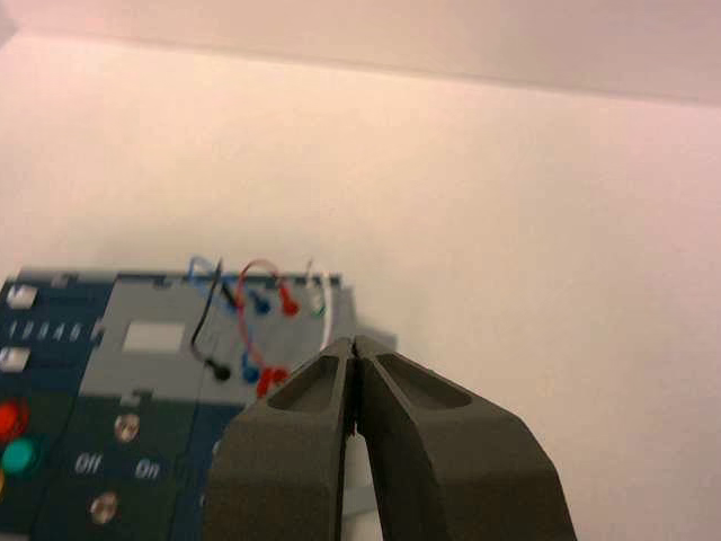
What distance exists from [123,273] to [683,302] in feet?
1.625

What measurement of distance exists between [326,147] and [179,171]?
0.594ft

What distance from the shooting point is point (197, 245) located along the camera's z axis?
20.21 inches

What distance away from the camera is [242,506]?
6.8cm

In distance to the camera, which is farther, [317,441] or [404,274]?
[404,274]

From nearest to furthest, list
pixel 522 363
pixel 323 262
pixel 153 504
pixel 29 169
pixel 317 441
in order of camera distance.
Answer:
pixel 317 441, pixel 153 504, pixel 522 363, pixel 323 262, pixel 29 169

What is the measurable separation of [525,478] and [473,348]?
374mm

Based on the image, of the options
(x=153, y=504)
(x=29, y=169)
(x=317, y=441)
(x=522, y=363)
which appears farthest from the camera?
(x=29, y=169)

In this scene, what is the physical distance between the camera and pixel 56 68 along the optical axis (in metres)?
0.693

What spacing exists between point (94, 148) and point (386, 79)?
393 millimetres

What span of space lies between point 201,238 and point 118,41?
42.5 centimetres

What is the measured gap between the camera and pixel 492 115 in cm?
58.0

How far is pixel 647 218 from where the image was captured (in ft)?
1.628

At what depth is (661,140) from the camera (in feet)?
1.790

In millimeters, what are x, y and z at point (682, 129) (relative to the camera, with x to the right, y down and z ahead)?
(350, -155, 551)

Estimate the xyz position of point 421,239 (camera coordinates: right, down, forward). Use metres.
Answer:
(0.062, -0.032, 0.499)

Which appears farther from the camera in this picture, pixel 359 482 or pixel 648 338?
pixel 648 338

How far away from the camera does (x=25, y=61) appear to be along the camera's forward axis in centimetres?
70.8

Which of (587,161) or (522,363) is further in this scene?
(587,161)

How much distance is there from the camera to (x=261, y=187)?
1.796 ft

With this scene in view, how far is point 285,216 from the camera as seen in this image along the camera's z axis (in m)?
0.524

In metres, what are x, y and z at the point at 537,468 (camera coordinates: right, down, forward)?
(0.026, 0.029, 0.072)

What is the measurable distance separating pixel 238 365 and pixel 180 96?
1.472 ft
